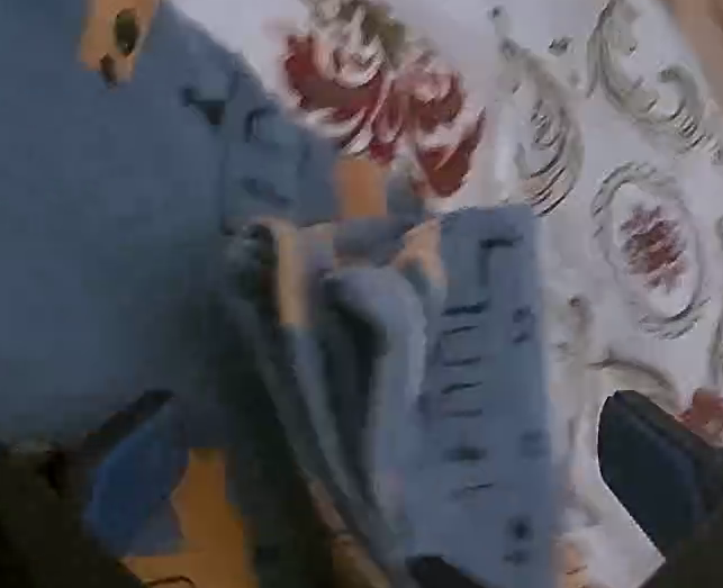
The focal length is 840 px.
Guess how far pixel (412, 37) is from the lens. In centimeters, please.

29

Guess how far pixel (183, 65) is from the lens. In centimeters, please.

18

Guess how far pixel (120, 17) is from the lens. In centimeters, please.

16

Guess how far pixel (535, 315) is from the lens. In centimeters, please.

26

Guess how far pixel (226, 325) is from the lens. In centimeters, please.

18

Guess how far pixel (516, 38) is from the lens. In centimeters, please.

40

